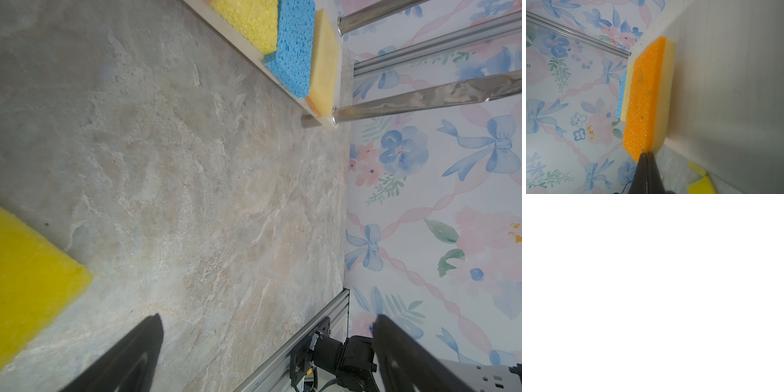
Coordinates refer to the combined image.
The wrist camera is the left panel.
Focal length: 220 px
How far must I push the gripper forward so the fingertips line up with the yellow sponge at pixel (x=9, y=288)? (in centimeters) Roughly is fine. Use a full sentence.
The forward distance from the fingertips along the gripper's pointing direction to the yellow sponge at pixel (x=9, y=288) is 3 cm.
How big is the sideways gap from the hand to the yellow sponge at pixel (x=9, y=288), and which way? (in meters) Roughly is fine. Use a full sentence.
Seen from the wrist camera, the yellow sponge at pixel (x=9, y=288) is offset from the fingertips by 0.15 m left.
